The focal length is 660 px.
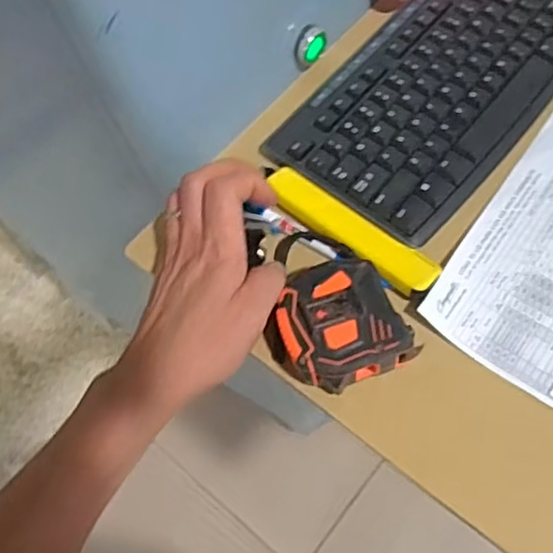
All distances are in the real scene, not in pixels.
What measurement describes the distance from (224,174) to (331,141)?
10.3cm

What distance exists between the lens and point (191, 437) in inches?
56.48

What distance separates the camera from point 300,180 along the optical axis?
47.6 centimetres

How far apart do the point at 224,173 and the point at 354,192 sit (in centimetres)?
9.8

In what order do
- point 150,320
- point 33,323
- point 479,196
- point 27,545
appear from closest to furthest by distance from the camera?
point 27,545
point 150,320
point 479,196
point 33,323

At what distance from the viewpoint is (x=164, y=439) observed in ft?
4.71

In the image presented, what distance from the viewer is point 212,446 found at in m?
1.43

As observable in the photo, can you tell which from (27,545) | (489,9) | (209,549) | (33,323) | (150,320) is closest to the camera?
(27,545)

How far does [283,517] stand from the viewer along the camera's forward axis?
1.39m

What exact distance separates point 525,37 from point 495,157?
0.370ft

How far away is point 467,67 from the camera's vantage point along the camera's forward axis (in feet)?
1.64

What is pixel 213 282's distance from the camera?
0.40 metres

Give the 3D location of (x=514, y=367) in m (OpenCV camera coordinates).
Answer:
(0.155, 0.060, 0.418)

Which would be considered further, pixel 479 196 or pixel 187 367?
pixel 479 196

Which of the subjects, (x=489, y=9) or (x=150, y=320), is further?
(x=489, y=9)

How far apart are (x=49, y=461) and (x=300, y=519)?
3.594 ft

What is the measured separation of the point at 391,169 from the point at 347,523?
1.07m

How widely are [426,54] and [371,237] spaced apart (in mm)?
166

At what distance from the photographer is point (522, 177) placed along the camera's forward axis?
474 mm

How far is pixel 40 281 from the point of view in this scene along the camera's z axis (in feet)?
5.29

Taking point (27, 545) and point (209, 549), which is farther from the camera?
point (209, 549)

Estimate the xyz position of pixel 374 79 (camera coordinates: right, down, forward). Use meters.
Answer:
(0.076, -0.153, 0.503)

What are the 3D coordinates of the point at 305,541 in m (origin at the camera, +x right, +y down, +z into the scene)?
(0.063, 0.544, 1.375)
